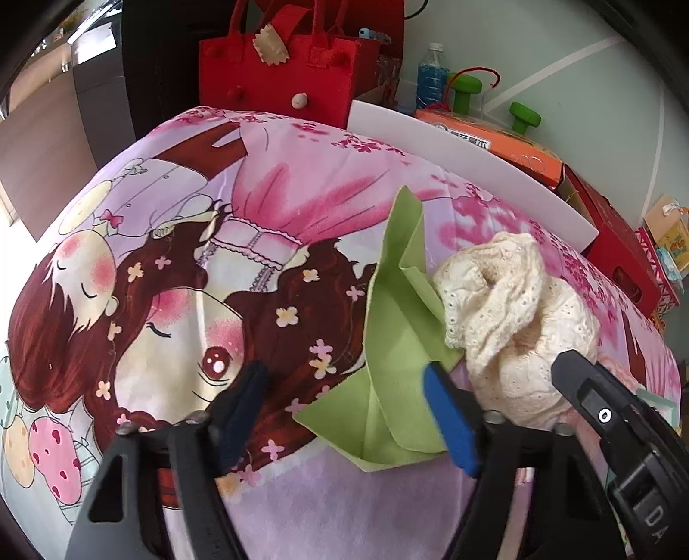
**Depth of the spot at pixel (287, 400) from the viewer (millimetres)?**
Estimated at 122 mm.

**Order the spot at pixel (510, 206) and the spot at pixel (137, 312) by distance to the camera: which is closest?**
The spot at pixel (137, 312) is nearer.

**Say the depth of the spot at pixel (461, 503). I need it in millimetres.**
I'd estimate 102 mm.

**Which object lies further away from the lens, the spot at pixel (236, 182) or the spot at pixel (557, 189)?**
The spot at pixel (557, 189) is further away.

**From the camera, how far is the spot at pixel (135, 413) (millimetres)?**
It's roughly 99 mm from the lens.

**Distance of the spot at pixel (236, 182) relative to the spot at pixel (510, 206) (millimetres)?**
311 mm

